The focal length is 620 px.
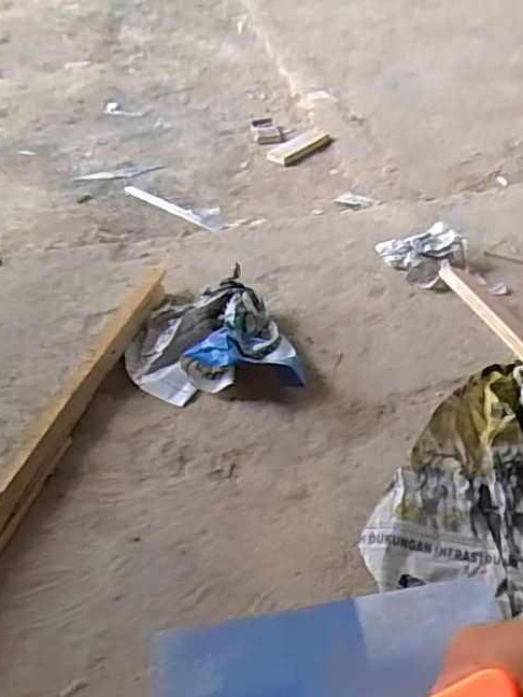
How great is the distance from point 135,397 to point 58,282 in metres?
0.295

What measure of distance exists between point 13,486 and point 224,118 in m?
1.108

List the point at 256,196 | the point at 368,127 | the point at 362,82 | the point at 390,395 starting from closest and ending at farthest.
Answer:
the point at 390,395 → the point at 256,196 → the point at 368,127 → the point at 362,82

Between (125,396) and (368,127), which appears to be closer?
(125,396)

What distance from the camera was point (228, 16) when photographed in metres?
2.063

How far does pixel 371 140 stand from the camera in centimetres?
143.0

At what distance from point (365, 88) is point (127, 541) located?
51.88 inches

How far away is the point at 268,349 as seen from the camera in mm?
832

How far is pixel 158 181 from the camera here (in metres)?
1.312

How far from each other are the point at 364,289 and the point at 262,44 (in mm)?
1153

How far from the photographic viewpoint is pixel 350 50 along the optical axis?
1727 mm

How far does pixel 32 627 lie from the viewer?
0.600 m

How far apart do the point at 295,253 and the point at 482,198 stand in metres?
0.383

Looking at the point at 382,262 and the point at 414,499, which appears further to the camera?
the point at 382,262

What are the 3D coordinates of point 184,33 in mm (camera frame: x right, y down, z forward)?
(-224, -913, 1895)

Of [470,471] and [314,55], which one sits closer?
[470,471]

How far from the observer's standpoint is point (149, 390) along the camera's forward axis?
32.59 inches

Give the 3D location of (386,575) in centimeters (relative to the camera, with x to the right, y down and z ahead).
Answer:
(12.7, 23.0, 61.3)

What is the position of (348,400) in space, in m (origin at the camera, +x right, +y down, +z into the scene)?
(0.112, 0.068, 0.802)

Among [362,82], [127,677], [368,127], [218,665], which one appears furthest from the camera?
[362,82]

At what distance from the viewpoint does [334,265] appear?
1013mm

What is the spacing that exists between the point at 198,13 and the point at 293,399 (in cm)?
168.0

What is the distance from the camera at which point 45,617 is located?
60.7 centimetres
